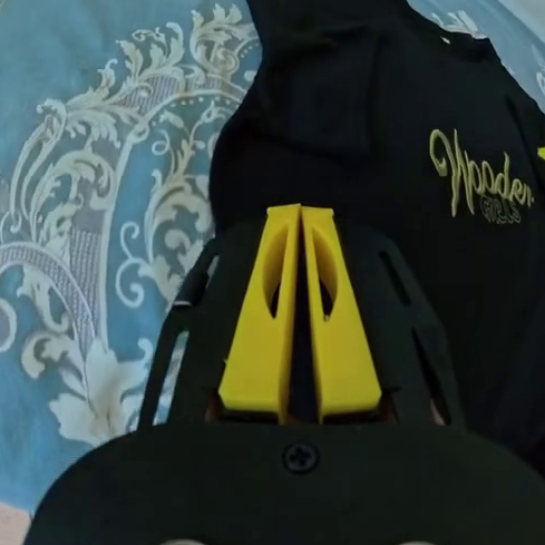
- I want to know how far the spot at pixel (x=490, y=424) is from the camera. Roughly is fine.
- 32 centimetres.
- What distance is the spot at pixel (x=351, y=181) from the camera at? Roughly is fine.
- 30 centimetres.
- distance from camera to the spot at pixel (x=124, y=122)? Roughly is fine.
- 23 centimetres.
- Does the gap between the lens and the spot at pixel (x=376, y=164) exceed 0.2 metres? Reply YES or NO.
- YES.
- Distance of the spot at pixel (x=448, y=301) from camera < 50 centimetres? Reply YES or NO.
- YES.
